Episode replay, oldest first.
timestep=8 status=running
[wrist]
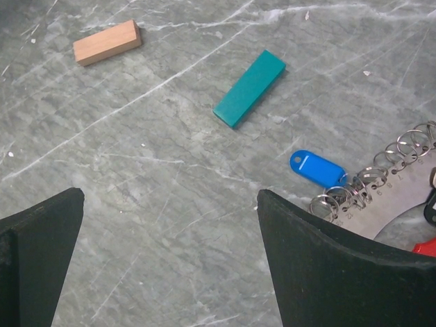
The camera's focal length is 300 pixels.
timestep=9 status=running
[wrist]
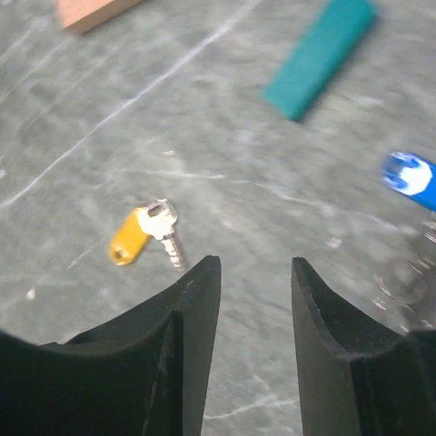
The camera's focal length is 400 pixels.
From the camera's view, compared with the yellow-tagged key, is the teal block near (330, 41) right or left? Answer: right
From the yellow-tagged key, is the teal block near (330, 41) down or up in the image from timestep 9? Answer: up
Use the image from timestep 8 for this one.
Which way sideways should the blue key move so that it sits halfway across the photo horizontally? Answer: left
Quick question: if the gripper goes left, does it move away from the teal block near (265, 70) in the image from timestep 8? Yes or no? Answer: yes
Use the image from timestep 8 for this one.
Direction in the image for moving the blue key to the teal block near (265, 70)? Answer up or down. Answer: up
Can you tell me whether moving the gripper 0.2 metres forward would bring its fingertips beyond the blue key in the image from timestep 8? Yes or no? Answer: yes
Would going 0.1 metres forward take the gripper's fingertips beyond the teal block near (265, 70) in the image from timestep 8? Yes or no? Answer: no
